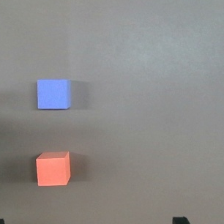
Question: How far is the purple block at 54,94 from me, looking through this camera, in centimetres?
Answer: 58.3 centimetres

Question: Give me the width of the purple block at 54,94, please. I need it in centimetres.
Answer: 6.9 centimetres

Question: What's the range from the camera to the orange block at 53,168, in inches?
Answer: 23.8 inches

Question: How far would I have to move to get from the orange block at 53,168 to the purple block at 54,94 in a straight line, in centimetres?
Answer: 15.6 centimetres

